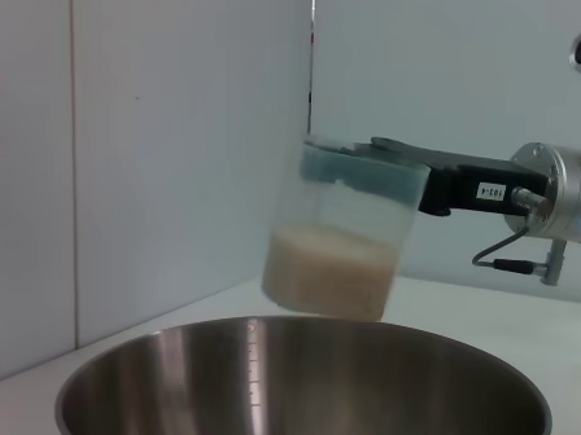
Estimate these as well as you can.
**Distance of pixel (16, 67) from the lens? Answer in mm.**
585 mm

**Please tell me the depth of pixel (186, 414) as seen from the camera. Answer in mm.**
439 mm

**Looking at this photo, what's the depth of pixel (314, 405)? Answer in mm.**
471 mm

**Say which is nearer to the lens: pixel (113, 359) or pixel (49, 391).**
pixel (113, 359)

